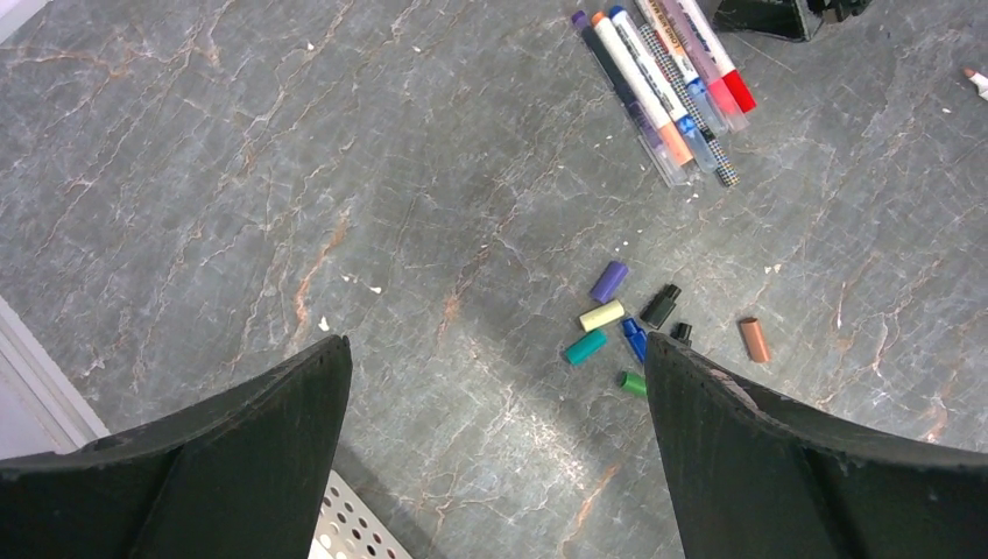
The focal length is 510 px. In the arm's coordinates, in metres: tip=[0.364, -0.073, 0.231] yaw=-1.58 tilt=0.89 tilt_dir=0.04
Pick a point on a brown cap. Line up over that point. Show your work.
Brown cap: at (753, 334)
Where the gripper would land: (517, 308)
Gap right in the image ≈ 0.166 m
Gap up in the image ≈ -0.019 m
Image right, in the arm's axes = (cos(yaw), sin(yaw)) = (cos(-1.58), sin(-1.58)) = (-0.009, -1.000)
Image up, in the arm's axes = (-sin(yaw), cos(yaw)) = (1.000, -0.009)
Move = gap right * image right + gap up * image up = 0.166 * (-0.009, -1.000) + (-0.019) * (1.000, -0.009) = (-0.020, -0.166) m
Target = tip + move = (0.364, -0.073) + (-0.020, -0.166) = (0.344, -0.239) m
Distance to move = sqrt((-0.020)^2 + (-0.166)^2) = 0.167 m
Lined up before moving (within 0.02 m)? 0.167 >= 0.02, so no
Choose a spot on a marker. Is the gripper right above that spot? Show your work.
Marker: at (605, 29)
Where the gripper would land: (517, 308)
Gap right in the image ≈ 0.063 m
Gap up in the image ≈ 0.196 m
Image right, in the arm's axes = (cos(yaw), sin(yaw)) = (cos(-1.58), sin(-1.58)) = (-0.009, -1.000)
Image up, in the arm's axes = (-sin(yaw), cos(yaw)) = (1.000, -0.009)
Move = gap right * image right + gap up * image up = 0.063 * (-0.009, -1.000) + 0.196 * (1.000, -0.009) = (0.195, -0.065) m
Target = tip + move = (0.364, -0.073) + (0.195, -0.065) = (0.559, -0.138) m
Distance to move = sqrt(0.195^2 + (-0.065)^2) = 0.206 m
Lined up (within 0.02 m)? 0.206 >= 0.02, so no
